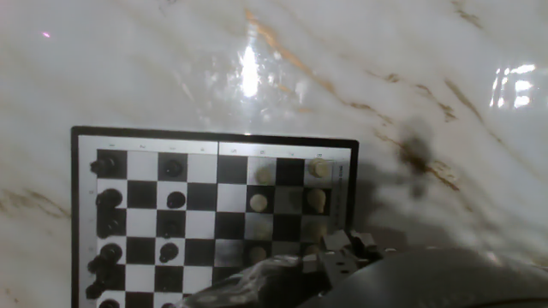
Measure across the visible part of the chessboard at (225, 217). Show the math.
Physical size: about 21.5 cm
Endpoints: (73, 217), (350, 217)
Size in pixels = 350 - 73 = 277 px
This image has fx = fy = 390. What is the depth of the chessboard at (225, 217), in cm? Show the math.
Depth = focal length * physical size / size in pixels = 390 * 21.5 / 277 = 30.3 cm
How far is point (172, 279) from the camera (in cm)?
30.7
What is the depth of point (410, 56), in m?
0.312
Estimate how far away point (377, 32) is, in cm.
30.8
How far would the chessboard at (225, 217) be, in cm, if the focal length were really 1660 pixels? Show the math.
Depth = focal length * physical size / size in pixels = 1660 * 21.5 / 277 = 128.8 cm
